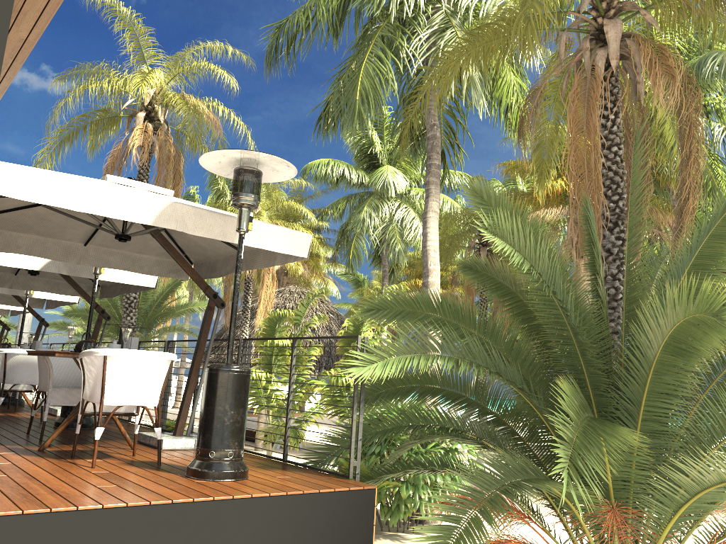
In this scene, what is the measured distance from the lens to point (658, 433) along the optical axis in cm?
512

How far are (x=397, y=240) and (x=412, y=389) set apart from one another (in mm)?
25737

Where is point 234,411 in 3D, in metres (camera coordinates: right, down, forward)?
(-0.83, 0.98, 4.07)

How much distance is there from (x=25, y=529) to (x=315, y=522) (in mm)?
1619

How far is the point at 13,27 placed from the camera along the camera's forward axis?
175 inches

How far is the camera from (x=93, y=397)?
14.2 feet

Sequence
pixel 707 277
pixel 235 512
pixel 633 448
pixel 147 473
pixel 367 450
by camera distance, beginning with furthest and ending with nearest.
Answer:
pixel 367 450 > pixel 707 277 > pixel 633 448 > pixel 147 473 > pixel 235 512

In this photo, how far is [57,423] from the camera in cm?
650

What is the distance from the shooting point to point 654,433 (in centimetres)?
513

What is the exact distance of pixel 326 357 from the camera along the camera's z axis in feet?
74.3

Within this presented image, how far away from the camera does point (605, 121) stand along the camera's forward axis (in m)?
8.09

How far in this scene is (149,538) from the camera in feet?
10.4

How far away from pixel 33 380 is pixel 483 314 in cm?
502

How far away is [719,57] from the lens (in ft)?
55.0

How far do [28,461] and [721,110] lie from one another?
21758 millimetres

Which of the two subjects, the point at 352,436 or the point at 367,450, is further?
the point at 367,450

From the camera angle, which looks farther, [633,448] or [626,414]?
[626,414]

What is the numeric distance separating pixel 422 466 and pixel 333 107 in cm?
1133

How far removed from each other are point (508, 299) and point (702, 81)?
14319 mm

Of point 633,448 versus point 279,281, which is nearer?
point 633,448

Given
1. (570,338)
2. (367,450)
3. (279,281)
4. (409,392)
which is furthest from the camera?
(279,281)

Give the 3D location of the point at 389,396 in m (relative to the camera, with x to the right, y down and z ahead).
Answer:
(0.27, 1.38, 6.37)

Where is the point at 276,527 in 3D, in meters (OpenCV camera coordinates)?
(-0.50, 1.55, 3.65)
